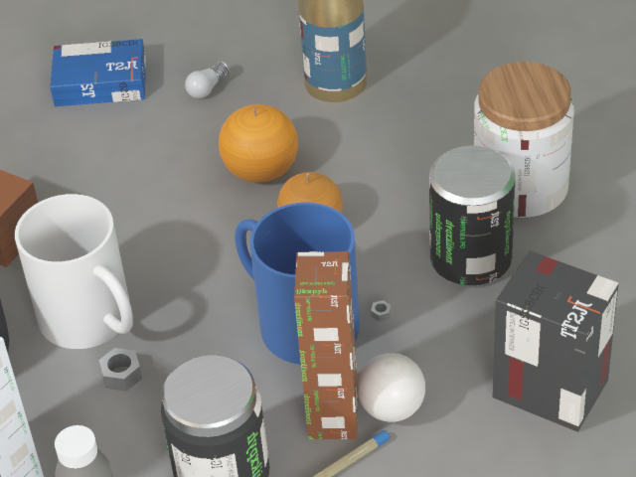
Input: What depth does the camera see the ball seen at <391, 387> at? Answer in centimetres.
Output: 134
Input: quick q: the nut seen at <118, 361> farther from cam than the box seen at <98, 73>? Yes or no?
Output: no
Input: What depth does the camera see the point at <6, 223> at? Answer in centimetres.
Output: 151
